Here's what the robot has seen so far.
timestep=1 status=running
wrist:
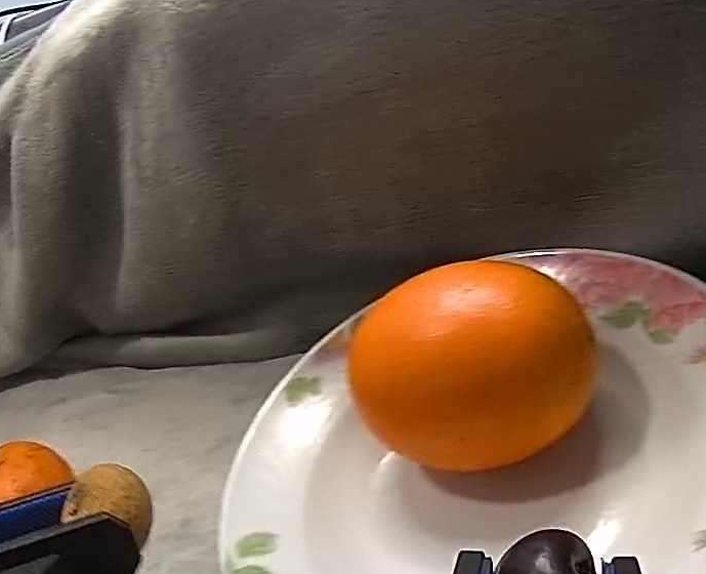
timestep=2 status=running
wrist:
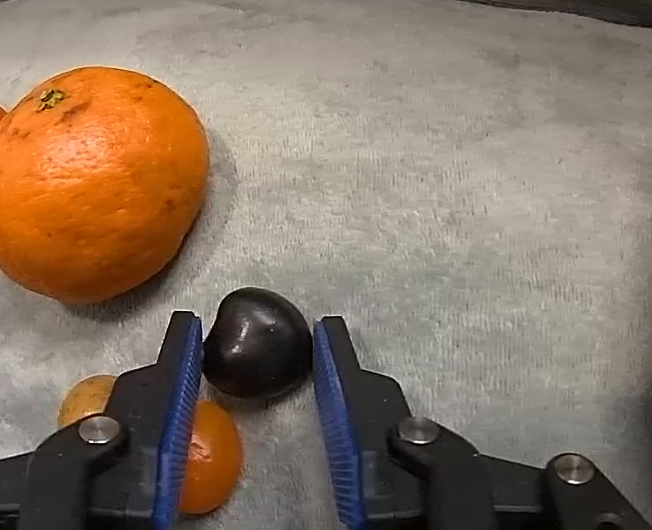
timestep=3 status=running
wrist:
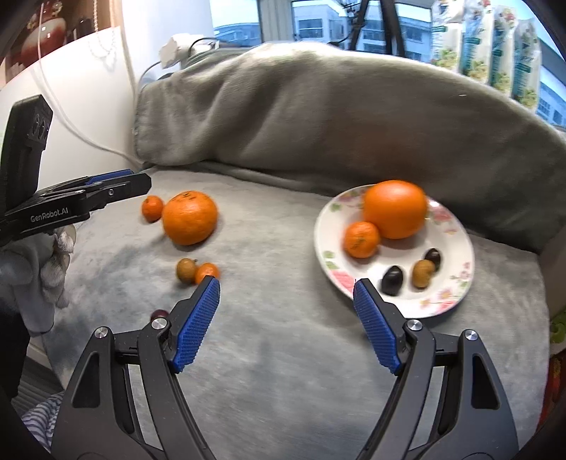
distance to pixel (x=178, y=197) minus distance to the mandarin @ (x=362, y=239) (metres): 0.04
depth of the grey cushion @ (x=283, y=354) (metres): 0.16
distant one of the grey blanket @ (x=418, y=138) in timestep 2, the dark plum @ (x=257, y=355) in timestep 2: grey blanket
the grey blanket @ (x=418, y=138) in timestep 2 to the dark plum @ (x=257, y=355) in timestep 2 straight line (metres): 0.08
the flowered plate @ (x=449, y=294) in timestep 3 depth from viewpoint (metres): 0.15
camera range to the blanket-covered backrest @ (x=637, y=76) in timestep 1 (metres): 0.18
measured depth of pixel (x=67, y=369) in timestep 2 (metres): 0.15
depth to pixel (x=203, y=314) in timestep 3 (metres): 0.09
